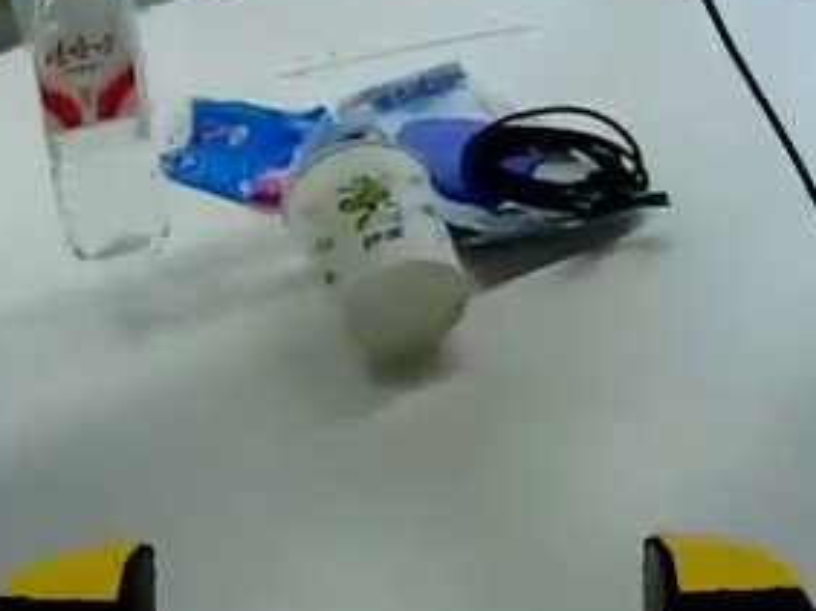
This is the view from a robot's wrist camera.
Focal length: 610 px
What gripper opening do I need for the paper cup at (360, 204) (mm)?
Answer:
53 mm
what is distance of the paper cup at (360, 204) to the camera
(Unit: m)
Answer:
0.252 m
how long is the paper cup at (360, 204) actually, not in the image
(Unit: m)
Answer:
0.099 m
